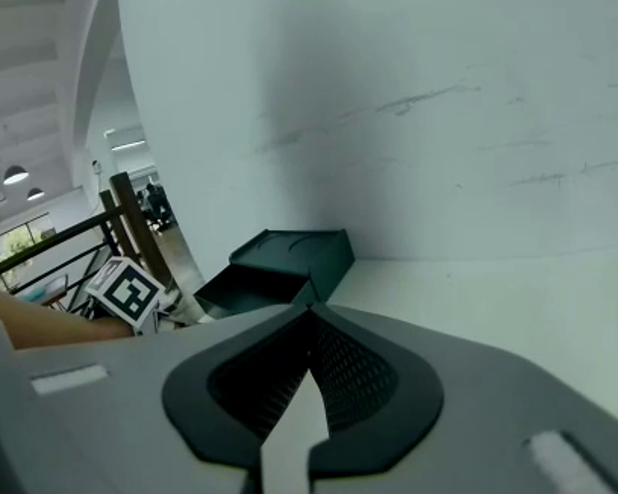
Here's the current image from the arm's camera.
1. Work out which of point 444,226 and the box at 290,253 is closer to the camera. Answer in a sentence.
The closer one is point 444,226.
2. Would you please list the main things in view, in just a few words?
Gripper, dark open container, pale wall, black-and-white marker, railing, ceiling lamps
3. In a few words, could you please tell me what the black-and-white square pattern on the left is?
A fiducial marker
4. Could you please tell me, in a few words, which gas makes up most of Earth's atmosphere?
Nitrogen
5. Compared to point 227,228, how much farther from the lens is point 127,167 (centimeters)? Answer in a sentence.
Depth difference is 313.1 cm.
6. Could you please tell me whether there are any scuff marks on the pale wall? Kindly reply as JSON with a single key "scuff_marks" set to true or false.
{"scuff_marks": true}
